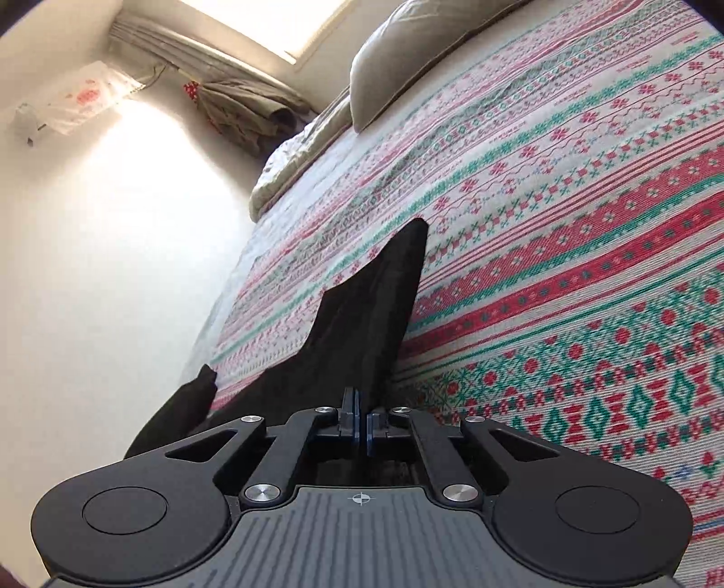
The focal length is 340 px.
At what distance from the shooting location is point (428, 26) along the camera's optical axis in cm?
49.7

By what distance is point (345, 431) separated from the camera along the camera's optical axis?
0.302ft

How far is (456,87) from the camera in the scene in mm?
386

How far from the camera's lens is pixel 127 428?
1.12m

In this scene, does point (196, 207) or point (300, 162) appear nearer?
point (300, 162)

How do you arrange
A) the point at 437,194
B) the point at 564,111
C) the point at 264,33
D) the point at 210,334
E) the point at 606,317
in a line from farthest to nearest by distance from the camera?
the point at 264,33 > the point at 210,334 > the point at 437,194 > the point at 564,111 > the point at 606,317

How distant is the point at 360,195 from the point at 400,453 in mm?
394

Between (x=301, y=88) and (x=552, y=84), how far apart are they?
2.35 metres

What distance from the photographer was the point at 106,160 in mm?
1352

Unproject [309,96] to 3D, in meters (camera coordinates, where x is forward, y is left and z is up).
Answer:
(2.030, 0.393, 1.547)

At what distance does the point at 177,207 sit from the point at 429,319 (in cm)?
190.8

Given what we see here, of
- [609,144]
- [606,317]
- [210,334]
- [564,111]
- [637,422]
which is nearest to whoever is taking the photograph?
[637,422]

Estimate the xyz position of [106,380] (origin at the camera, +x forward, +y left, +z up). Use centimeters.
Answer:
(112.4, 112.2, -29.5)

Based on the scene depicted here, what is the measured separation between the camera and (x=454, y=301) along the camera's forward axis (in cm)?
19.4

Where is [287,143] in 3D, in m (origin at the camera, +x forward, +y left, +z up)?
(1.442, 0.372, 0.812)

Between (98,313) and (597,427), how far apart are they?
168.2cm

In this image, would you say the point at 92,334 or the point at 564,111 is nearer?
the point at 564,111

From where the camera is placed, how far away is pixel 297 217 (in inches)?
28.42

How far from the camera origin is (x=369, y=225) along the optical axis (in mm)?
359

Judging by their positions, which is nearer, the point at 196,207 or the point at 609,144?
the point at 609,144

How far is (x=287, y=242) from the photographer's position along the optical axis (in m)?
0.64

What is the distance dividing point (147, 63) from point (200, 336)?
2.42 m

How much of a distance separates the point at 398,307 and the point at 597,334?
0.09m
